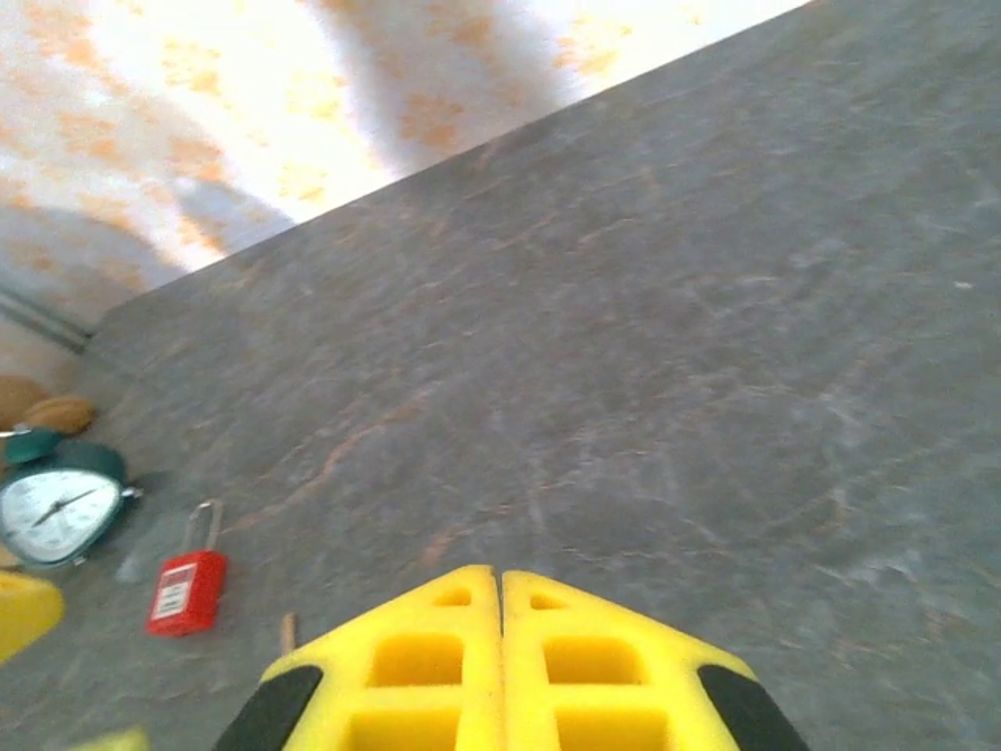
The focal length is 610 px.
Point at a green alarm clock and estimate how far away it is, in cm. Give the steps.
Location: (64, 492)
Opposite edges: (70, 440), (70, 562)
Span in pixels = 562 - 440 = 122 px
Actual span ~ 9.3 cm
Depth = focal length * actual span / span in pixels = 610 * 9.3 / 122 = 46.5 cm
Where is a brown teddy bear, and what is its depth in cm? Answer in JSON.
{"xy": [28, 406], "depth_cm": 61.1}
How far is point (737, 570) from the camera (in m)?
0.248
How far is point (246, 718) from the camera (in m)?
0.056
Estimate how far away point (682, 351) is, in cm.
31.4
